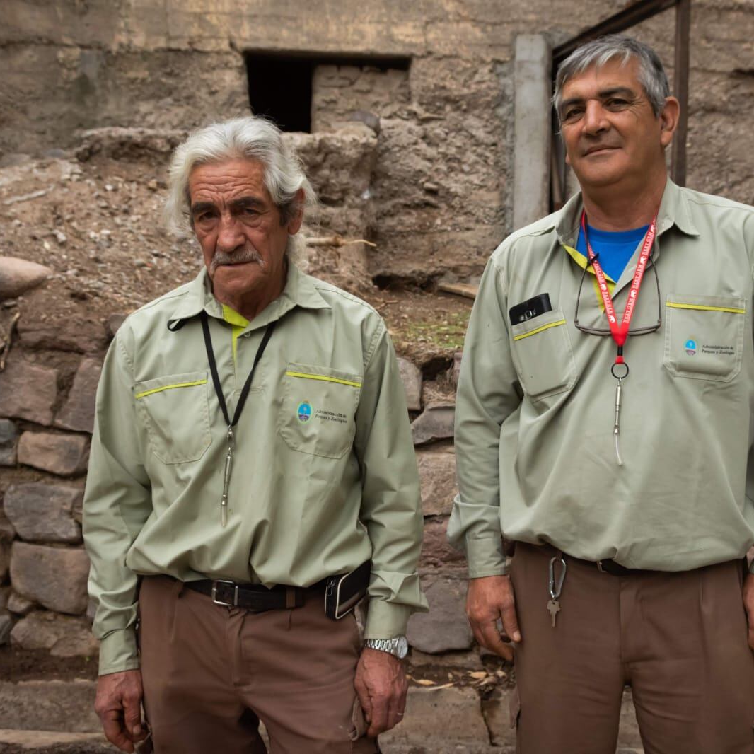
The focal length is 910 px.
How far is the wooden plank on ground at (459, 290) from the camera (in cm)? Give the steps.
Endpoints: (437, 285), (476, 294)
Actual size ~ 24.2 cm
Size in pixels = sqrt((476 - 437)**2 + (294 - 285)**2) = 40 px
Depth = focal length * actual size / size in pixels = 910 * 24.2 / 40 = 550.5 cm
